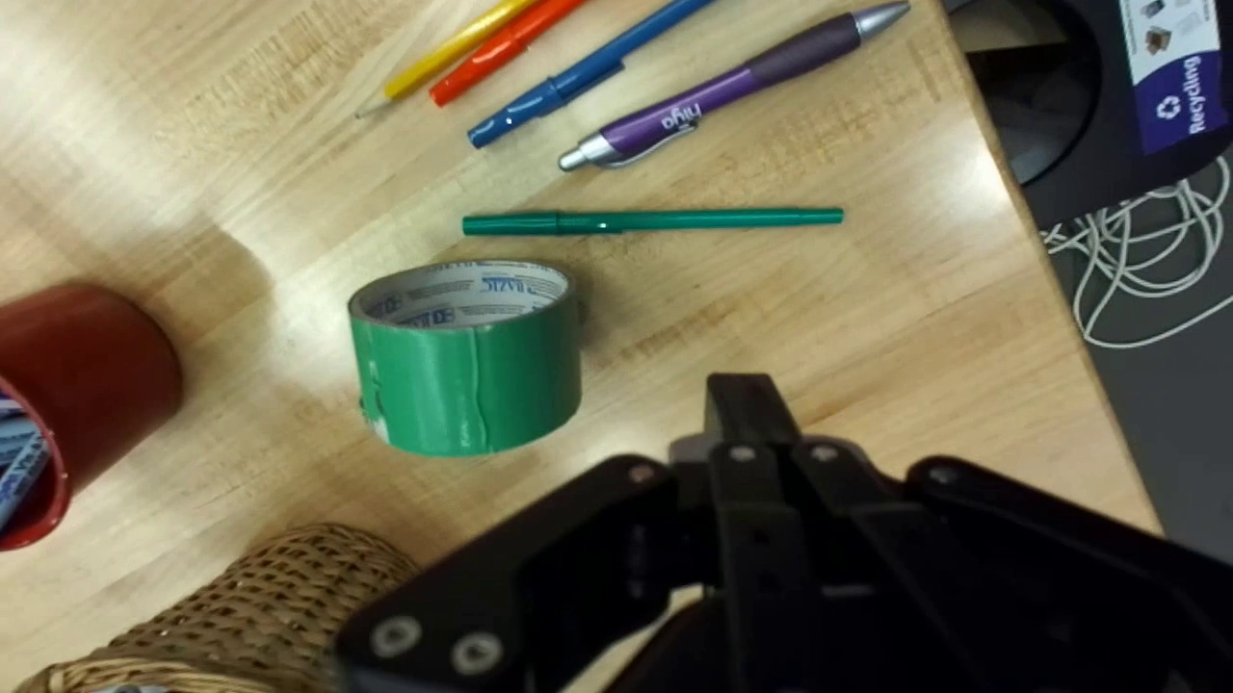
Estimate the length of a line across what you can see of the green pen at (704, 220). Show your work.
Actual size: about 15.5 cm
Opposite edges: (461, 224), (843, 219)
Size in the image = sqrt((843 - 461)^2 + (224 - 219)^2) = 382 px
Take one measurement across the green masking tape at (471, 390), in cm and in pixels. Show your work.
Actual size: about 7.2 cm
Opposite edges: (357, 372), (580, 344)
Size in the image = sqrt((580 - 357)^2 + (372 - 344)^2) = 225 px
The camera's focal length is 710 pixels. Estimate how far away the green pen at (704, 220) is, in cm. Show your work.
Depth = focal length * actual size / size in the image = 710 * 15.5 / 382 = 28.8 cm
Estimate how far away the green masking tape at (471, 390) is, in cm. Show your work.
Depth = focal length * actual size / size in the image = 710 * 7.2 / 225 = 22.7 cm
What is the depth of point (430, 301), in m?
0.26
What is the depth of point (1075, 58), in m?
0.70
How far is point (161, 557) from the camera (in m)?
0.37
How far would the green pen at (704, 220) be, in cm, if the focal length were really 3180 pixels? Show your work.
Depth = focal length * actual size / size in the image = 3180 * 15.5 / 382 = 129.0 cm
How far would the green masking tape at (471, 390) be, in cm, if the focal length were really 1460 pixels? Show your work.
Depth = focal length * actual size / size in the image = 1460 * 7.2 / 225 = 46.7 cm
